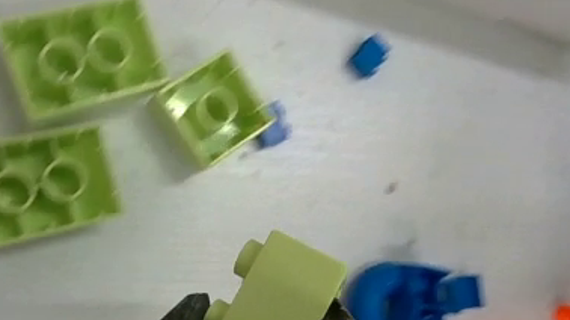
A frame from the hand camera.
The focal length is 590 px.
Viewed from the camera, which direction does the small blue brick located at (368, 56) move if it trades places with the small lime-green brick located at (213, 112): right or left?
left
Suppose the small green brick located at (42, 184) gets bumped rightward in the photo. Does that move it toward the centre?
yes
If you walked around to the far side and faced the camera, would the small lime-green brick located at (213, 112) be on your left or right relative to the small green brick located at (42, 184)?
left
